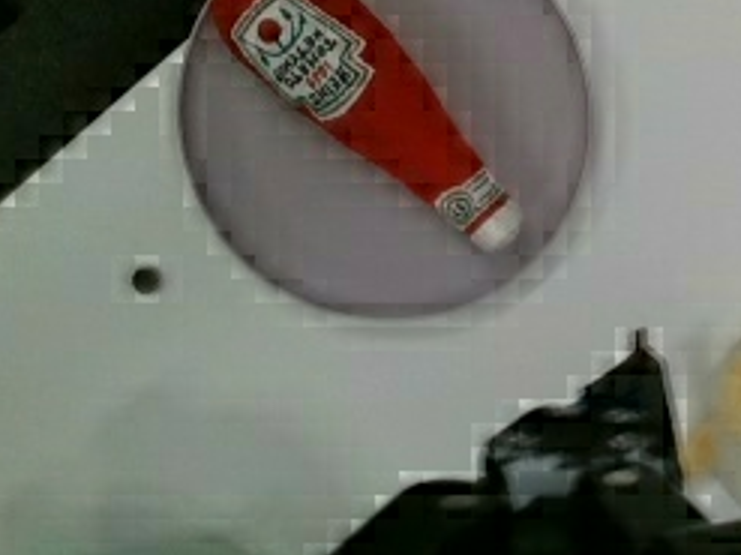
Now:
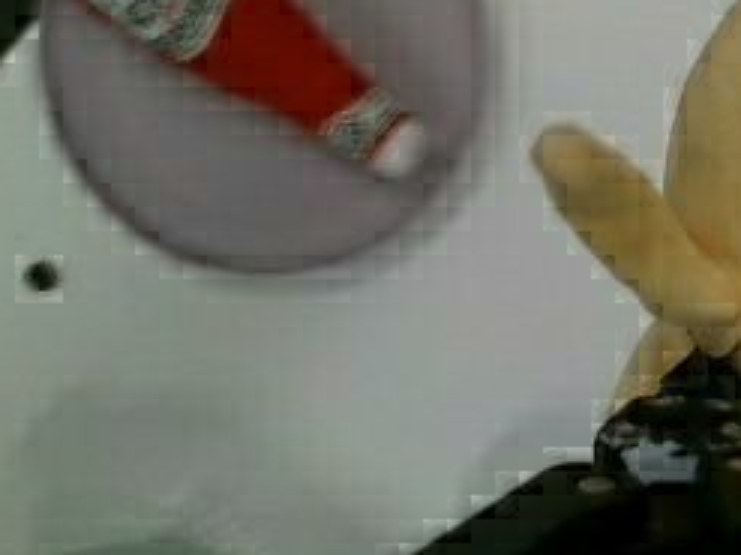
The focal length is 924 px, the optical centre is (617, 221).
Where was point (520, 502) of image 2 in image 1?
on the gripper
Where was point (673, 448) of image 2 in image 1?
on the gripper
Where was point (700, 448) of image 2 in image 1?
on the gripper
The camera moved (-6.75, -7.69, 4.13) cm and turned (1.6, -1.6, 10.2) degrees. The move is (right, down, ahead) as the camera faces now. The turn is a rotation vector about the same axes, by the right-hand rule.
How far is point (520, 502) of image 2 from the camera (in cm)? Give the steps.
Match in image 1: it moves with the camera, so can't triangulate
Depth by eye ≈ 10.3 cm
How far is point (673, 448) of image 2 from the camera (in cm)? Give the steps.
Match in image 1: it moves with the camera, so can't triangulate
Depth by eye ≈ 12.0 cm
